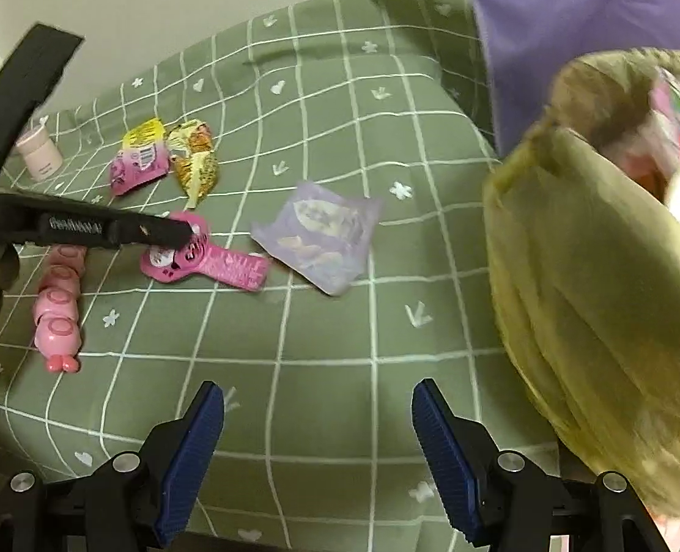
> Who is nearer to the camera, pixel (472, 282) or pixel (515, 257)?
It looks like pixel (515, 257) is nearer.
> Okay, pixel (120, 491) versus pixel (143, 280): which one's closer to the camera?
Should be pixel (120, 491).
> Can you see whether pixel (96, 80) or pixel (361, 44) is farther from the camera?
Pixel (96, 80) is farther.
